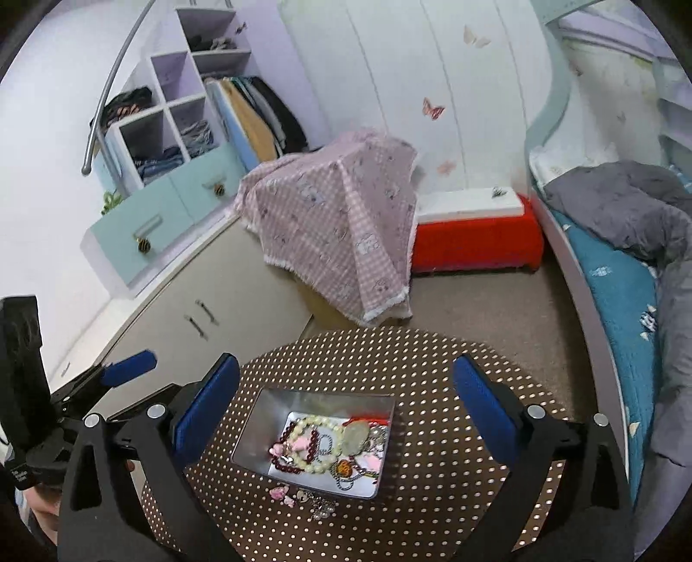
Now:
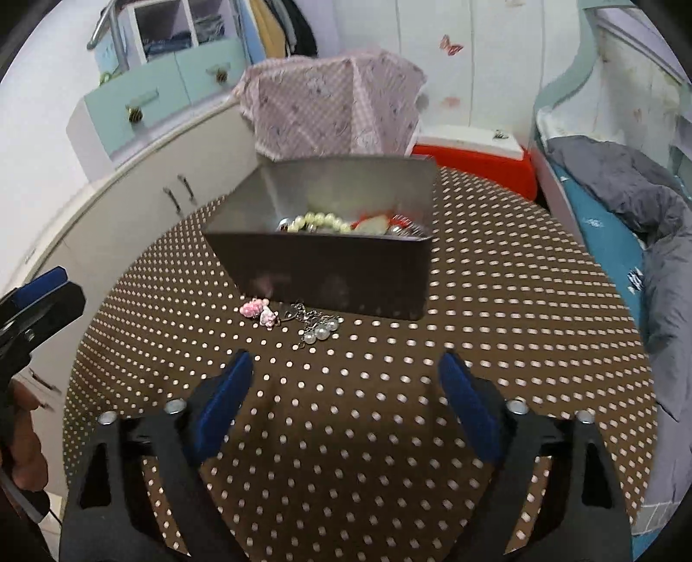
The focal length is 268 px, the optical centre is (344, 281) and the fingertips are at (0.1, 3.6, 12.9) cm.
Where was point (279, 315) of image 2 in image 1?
[297, 497]
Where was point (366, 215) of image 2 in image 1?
[354, 416]
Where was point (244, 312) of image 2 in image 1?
[273, 495]
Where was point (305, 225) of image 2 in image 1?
[307, 425]
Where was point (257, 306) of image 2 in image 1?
[280, 494]
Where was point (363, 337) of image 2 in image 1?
[352, 516]
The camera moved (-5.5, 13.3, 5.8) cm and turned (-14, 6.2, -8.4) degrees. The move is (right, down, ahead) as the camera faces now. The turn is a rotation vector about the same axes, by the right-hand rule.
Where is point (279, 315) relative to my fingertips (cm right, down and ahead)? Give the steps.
Same point in image 1: (297, 497)
Lens distortion: too large to triangulate
Depth: about 18.6 cm
Right of the camera = (x - centre x) * depth / focal length = (279 - 344) * 18.6 / 268 = -4.5 cm
Down from the camera = (y - centre y) * depth / focal length = (315 - 281) * 18.6 / 268 = 2.4 cm
From the fingertips = (right, down, depth) - fingertips = (-4.5, 2.4, 18.6) - (0.1, 3.6, 12.9) = (-4.6, -1.2, 5.7) cm
Would the fingertips close on that exact spot? no
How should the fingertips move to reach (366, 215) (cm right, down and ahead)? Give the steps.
Same point in image 1: (354, 416)
Lens distortion: too large to triangulate
Depth: about 22.9 cm
Right of the camera: about 1.9 cm
Down from the camera: about -5.8 cm
From the fingertips = (right, down, depth) - fingertips = (1.9, -5.8, 22.9) - (0.1, 3.6, 12.9) = (1.8, -9.4, 10.0) cm
Would the fingertips close on that exact spot? no
